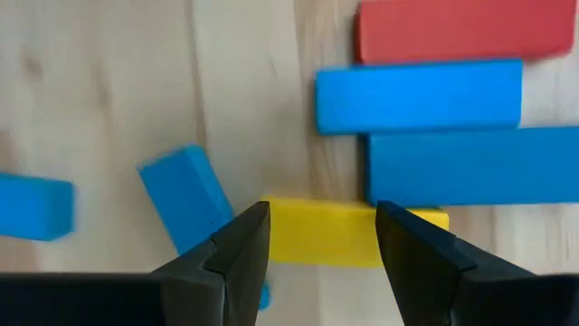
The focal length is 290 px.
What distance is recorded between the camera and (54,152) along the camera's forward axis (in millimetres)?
139

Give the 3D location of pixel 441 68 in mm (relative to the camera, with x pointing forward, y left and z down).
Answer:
(111, -55, -36)

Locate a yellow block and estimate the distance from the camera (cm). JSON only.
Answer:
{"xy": [308, 222], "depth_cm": 11.8}

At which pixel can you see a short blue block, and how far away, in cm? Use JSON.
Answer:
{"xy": [185, 194], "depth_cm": 12.3}

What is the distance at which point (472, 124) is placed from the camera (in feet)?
0.367

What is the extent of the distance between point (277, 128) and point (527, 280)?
103 millimetres

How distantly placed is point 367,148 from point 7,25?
172 millimetres

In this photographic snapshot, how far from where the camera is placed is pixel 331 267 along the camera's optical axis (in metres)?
0.136

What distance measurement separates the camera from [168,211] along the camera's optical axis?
0.405 feet

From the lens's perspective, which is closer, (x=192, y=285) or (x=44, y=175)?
(x=192, y=285)

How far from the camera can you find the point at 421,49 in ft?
0.366

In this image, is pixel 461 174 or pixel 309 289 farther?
pixel 309 289

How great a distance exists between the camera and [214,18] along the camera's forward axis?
0.129 metres

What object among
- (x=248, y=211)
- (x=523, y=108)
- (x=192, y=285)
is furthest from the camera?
(x=523, y=108)

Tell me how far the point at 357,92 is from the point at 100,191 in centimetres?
12.7

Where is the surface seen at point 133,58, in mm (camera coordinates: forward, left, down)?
(133, 73, -48)

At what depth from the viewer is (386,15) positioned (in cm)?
11.2

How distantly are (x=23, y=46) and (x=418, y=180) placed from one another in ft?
0.609

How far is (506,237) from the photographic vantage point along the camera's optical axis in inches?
5.10
